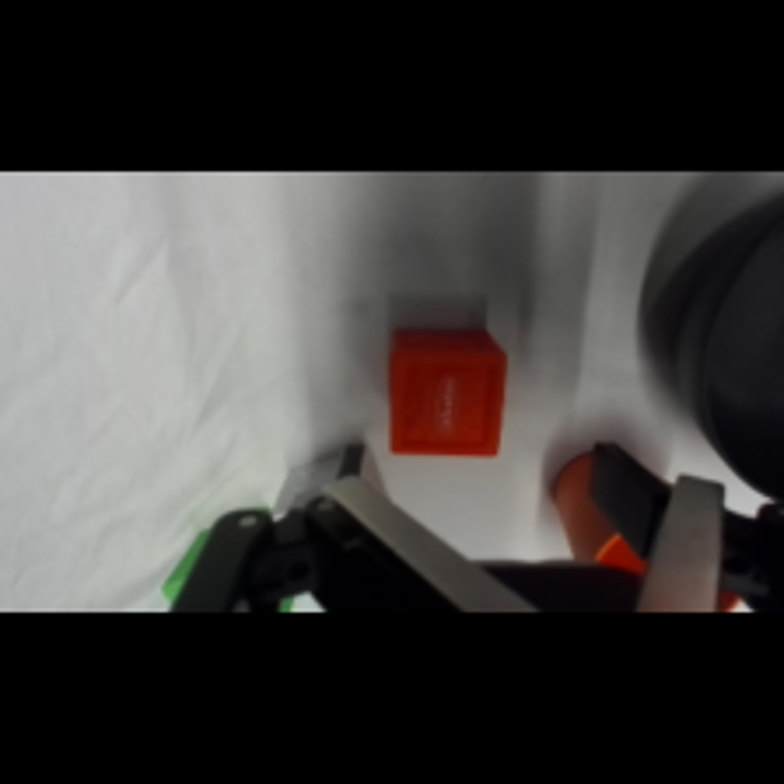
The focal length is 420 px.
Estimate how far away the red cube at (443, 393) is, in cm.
21.0
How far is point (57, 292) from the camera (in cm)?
24.7
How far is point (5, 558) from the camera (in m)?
0.31
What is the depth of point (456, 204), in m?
0.23
